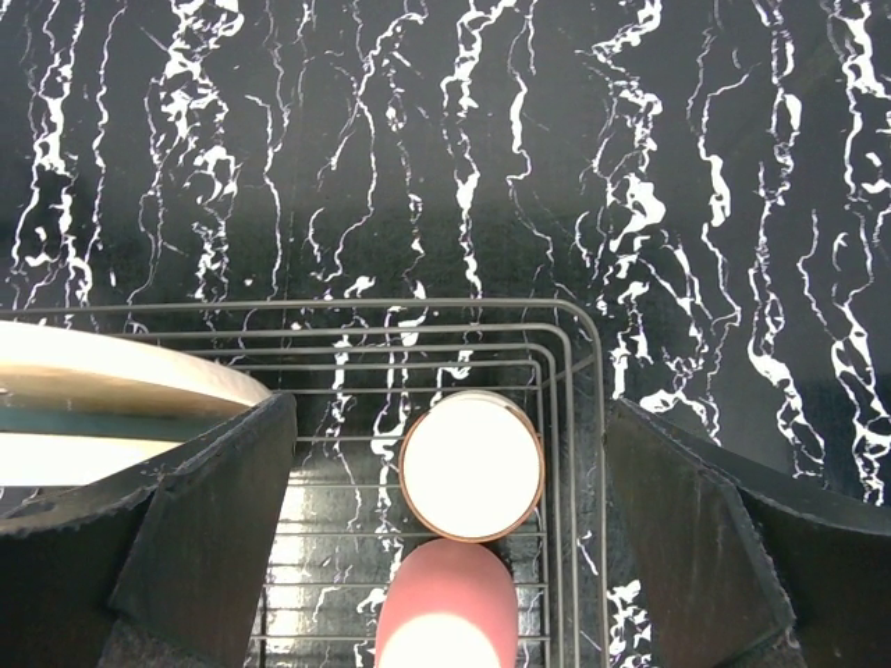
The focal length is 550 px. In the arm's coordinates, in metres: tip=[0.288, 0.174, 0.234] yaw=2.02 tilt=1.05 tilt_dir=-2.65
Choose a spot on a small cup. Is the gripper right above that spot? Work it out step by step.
Small cup: at (471, 458)
Where the gripper would land: (466, 423)
Gap right in the picture ≈ 0.002 m
Gap up in the picture ≈ -0.017 m
Picture right, in the arm's axes = (cos(yaw), sin(yaw)) = (cos(2.02), sin(2.02)) = (-0.434, 0.901)
Picture up, in the arm's axes = (-sin(yaw), cos(yaw)) = (-0.901, -0.434)
Move = gap right × picture right + gap up × picture up = 0.002 × (-0.434, 0.901) + (-0.017) × (-0.901, -0.434) = (0.014, 0.009) m
Goal = tip + move = (0.288, 0.174) + (0.014, 0.009) = (0.302, 0.183) m
Distance to move = √(0.014² + 0.009²) = 0.017 m
Lined up (within 0.02 m)? 0.017 < 0.02, so yes
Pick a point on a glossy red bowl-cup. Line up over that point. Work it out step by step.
Glossy red bowl-cup: at (450, 606)
Where the gripper would land: (466, 423)
Gap right in the picture ≈ -0.008 m
Gap up in the picture ≈ -0.079 m
Picture right, in the arm's axes = (cos(yaw), sin(yaw)) = (cos(2.02), sin(2.02)) = (-0.434, 0.901)
Picture up, in the arm's axes = (-sin(yaw), cos(yaw)) = (-0.901, -0.434)
Move = gap right × picture right + gap up × picture up = -0.008 × (-0.434, 0.901) + (-0.079) × (-0.901, -0.434) = (0.075, 0.027) m
Goal = tip + move = (0.288, 0.174) + (0.075, 0.027) = (0.363, 0.201) m
Distance to move = √(0.075² + 0.027²) = 0.080 m
Lined up before moving (within 0.02 m)? 0.080 ≥ 0.02, so no
